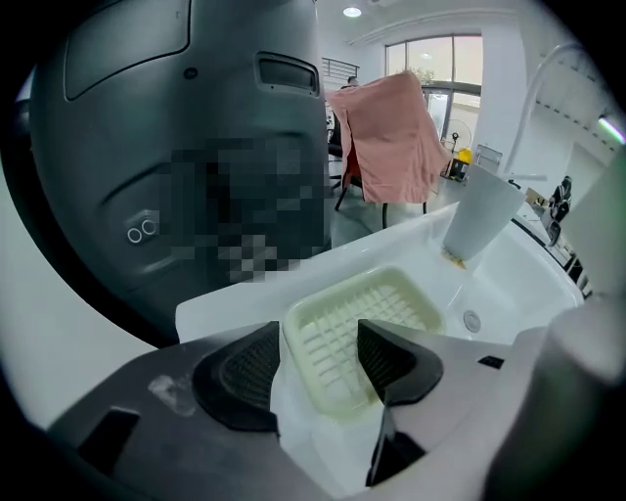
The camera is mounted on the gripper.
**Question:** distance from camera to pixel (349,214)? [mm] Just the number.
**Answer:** 1267

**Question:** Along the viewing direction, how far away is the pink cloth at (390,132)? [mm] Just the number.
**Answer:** 525

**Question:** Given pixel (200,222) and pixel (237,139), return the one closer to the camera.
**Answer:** pixel (237,139)

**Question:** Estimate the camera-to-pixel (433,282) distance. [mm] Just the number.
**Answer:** 155

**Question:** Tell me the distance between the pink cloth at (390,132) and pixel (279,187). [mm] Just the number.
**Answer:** 651

